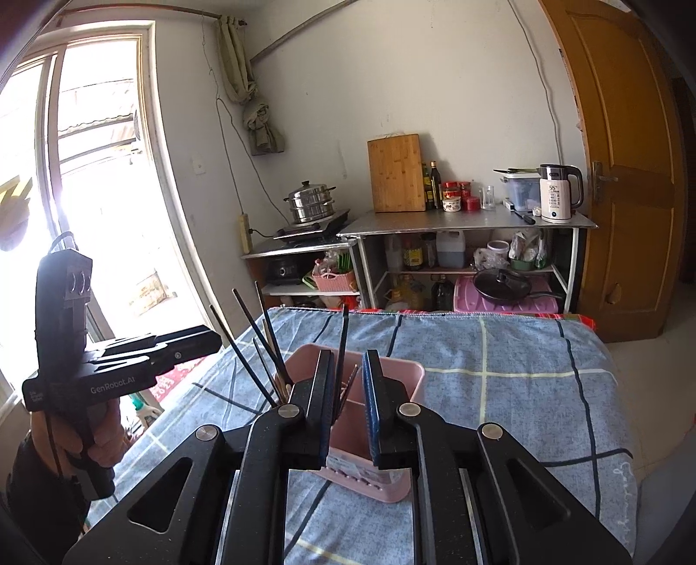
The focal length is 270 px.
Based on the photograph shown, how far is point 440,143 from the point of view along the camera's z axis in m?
1.240

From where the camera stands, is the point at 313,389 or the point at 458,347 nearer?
the point at 313,389

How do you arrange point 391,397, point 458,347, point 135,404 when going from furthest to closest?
1. point 135,404
2. point 458,347
3. point 391,397

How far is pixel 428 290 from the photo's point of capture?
5.258 ft

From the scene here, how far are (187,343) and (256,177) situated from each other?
1.644 m

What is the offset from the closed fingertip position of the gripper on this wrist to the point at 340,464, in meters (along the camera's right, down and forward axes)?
(-0.007, 0.134, 0.095)

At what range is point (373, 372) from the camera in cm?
10.0

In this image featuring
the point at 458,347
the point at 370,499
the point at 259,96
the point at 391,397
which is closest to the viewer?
the point at 391,397

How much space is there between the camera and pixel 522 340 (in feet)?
1.280

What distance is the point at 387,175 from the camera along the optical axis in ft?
4.592

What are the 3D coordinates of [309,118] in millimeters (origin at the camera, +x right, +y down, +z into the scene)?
(-235, -1106, 1436)

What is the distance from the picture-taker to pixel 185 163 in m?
1.110

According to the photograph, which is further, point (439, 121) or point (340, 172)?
point (340, 172)

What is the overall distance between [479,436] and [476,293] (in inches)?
53.12

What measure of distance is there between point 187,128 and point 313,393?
159.0cm

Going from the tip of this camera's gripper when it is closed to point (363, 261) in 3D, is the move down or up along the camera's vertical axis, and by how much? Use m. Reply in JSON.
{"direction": "up", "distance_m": 0.181}

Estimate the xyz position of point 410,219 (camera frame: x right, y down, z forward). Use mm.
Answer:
(318, -358, 1256)

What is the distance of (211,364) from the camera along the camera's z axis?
0.536m

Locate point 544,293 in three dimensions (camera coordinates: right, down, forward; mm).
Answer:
(852, 6, 919)

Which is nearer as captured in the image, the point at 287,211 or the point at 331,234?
the point at 331,234

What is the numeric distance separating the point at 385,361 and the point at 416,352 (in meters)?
0.212

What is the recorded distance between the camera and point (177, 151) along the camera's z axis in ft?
3.443

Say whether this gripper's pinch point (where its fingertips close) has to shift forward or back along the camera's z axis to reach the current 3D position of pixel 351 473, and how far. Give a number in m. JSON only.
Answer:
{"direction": "forward", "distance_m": 0.099}

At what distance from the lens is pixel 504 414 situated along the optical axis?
0.281 m

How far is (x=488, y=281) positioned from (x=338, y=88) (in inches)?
54.77

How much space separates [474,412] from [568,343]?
0.224 meters

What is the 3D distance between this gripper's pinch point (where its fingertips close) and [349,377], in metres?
0.164
